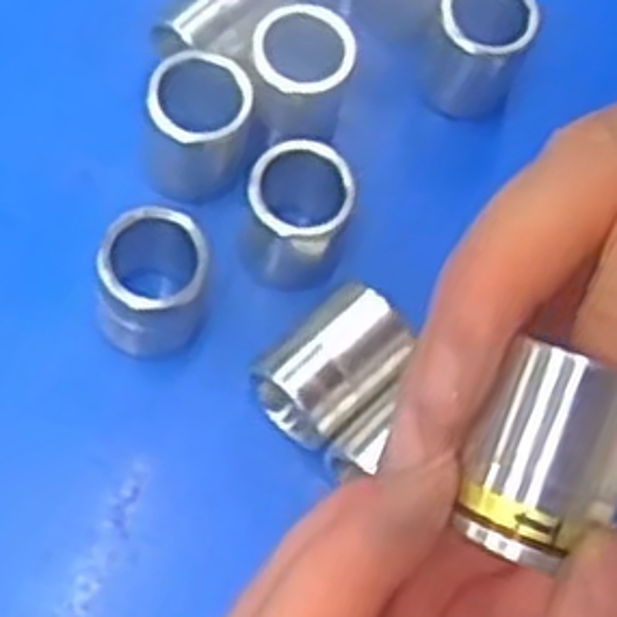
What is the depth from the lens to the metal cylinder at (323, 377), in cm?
29.3
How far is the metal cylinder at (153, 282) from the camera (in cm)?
29.5
